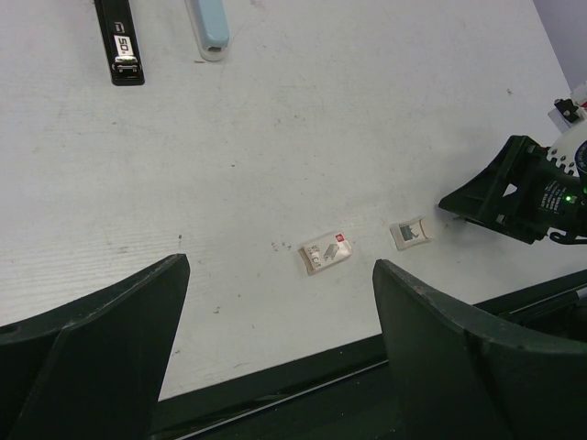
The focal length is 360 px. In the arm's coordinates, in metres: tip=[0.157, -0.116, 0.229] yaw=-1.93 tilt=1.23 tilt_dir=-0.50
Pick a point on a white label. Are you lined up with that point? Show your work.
White label: pixel (123, 41)
Going straight down, the gripper lands at: (204, 306)
Gap right in the picture ≈ -0.106 m
Gap up in the picture ≈ 0.245 m
Picture right, in the arm's axes = (cos(yaw), sin(yaw)) = (cos(-1.93), sin(-1.93)) = (-0.352, -0.936)
Picture up, in the arm's axes = (-sin(yaw), cos(yaw)) = (0.936, -0.352)
Move = gap right * picture right + gap up * picture up = -0.106 * (-0.352, -0.936) + 0.245 * (0.936, -0.352) = (0.267, 0.013) m
Goal = tip + move = (0.157, -0.116) + (0.267, 0.013) = (0.424, -0.103) m
Distance to move = sqrt(0.267^2 + 0.013^2) = 0.267 m
Lined up (within 0.02 m)? 0.267 >= 0.02, so no
